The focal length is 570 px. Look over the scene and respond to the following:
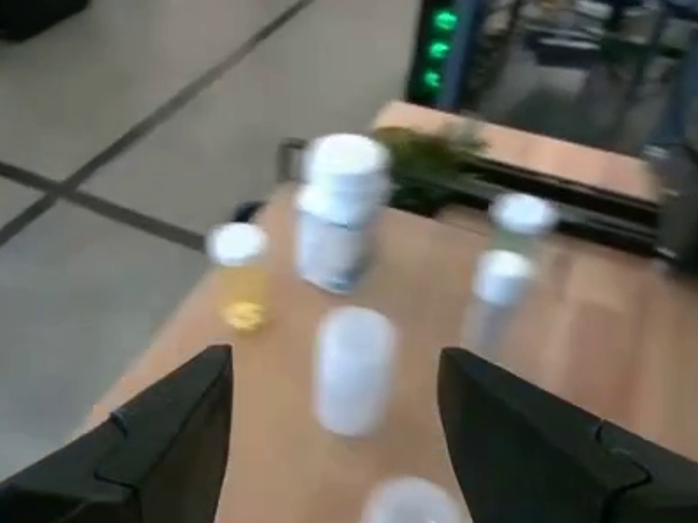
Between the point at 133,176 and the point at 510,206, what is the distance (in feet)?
6.328

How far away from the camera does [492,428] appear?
0.286ft

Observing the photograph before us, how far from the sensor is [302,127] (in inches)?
92.07

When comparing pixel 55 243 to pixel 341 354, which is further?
pixel 55 243

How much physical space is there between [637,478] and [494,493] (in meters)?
0.027

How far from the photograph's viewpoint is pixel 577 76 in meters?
2.544

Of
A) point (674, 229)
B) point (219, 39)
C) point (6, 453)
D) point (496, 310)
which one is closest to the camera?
point (496, 310)

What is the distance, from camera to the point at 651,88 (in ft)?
7.901

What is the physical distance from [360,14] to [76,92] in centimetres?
163.6

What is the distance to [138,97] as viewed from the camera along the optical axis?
244.6cm

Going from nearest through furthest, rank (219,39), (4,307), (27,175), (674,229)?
(674,229)
(4,307)
(27,175)
(219,39)

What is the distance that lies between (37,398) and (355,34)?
245.6 cm

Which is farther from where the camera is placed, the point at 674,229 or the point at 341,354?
the point at 674,229

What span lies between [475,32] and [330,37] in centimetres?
146.8

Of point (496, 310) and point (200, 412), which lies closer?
point (200, 412)

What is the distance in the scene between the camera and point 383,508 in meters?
0.192

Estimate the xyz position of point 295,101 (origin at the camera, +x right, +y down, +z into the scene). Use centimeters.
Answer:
(-24.0, -69.9, 250.1)

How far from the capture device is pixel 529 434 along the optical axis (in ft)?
0.254

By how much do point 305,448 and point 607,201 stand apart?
0.503 m

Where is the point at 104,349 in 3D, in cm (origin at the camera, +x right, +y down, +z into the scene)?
(-64.3, 23.2, 144.2)

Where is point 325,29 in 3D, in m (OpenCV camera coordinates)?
(-0.134, -1.249, 3.097)

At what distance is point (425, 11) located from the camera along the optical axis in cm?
200.3

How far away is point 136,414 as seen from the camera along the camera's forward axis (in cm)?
7.2
